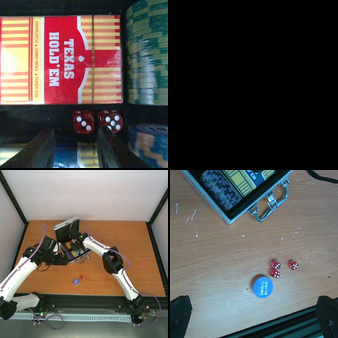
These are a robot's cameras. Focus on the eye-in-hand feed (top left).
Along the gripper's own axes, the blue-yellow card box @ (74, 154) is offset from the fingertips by 0.0 inches to the left, 0.6 inches down and 0.2 inches back.
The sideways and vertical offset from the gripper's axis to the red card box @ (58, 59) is 0.5 inches to the left and 1.8 inches up.
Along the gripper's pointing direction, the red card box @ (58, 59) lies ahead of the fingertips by 1.0 inches.
